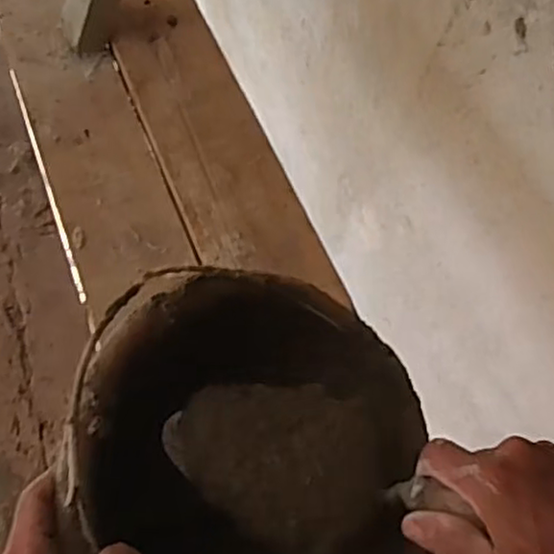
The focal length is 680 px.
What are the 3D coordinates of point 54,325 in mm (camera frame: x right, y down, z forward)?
(-211, 42, 651)

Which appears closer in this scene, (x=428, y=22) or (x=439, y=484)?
(x=439, y=484)

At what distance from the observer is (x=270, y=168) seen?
0.706 metres

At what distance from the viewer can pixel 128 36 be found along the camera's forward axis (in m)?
0.771

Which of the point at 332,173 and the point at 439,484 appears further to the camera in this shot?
the point at 332,173

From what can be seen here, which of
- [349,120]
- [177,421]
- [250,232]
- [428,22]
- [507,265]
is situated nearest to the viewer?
[177,421]

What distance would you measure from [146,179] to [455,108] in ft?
1.584

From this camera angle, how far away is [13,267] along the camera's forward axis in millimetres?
662

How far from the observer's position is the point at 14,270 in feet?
2.169

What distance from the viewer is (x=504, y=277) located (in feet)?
3.445

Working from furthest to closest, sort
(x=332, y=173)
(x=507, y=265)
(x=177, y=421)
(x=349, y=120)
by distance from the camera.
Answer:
(x=332, y=173), (x=349, y=120), (x=507, y=265), (x=177, y=421)

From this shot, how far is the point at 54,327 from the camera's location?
0.650m

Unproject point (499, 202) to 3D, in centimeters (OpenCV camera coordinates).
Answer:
(31.8, -11.2, 96.3)

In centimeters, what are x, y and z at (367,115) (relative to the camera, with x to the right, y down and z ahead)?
(16.8, -30.5, 123.1)

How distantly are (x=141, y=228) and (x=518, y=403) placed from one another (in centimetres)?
78.4

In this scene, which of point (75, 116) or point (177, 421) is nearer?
point (177, 421)

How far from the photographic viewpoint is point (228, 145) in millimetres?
719

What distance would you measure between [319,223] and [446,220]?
2.156 ft

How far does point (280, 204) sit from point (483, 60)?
36.1 cm

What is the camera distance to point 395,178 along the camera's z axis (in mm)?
1242

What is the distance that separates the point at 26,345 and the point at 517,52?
0.624 metres

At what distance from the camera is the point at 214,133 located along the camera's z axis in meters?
0.724

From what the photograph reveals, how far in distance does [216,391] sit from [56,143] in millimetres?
408
